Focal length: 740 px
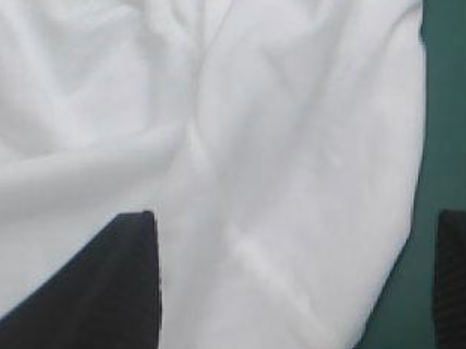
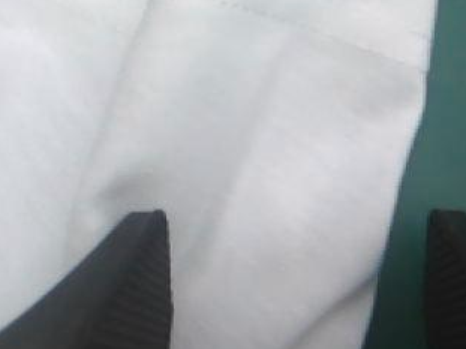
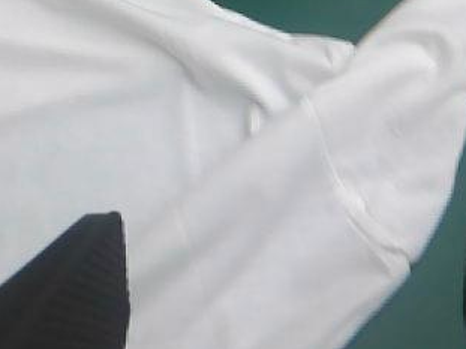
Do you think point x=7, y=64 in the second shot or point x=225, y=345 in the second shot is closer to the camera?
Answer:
Point x=225, y=345 in the second shot.
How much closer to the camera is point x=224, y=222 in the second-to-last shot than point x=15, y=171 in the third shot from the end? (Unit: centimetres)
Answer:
18.7 cm.
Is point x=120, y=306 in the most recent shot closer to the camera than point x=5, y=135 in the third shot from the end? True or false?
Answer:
True.
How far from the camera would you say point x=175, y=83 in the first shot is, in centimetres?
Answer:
31.8 cm.
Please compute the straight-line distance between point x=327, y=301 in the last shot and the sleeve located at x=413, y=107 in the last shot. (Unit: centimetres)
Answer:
13.4 cm.
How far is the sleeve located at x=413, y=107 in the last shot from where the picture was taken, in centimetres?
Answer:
46.0 cm.
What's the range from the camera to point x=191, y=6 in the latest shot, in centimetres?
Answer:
50.2 cm.
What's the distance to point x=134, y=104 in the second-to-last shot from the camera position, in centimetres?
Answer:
13.8 cm.
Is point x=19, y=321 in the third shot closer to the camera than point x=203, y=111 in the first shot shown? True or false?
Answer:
True.
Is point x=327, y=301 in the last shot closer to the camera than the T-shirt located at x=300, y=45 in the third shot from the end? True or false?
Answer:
False.
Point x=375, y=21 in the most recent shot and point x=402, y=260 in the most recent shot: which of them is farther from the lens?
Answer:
Point x=375, y=21 in the most recent shot.
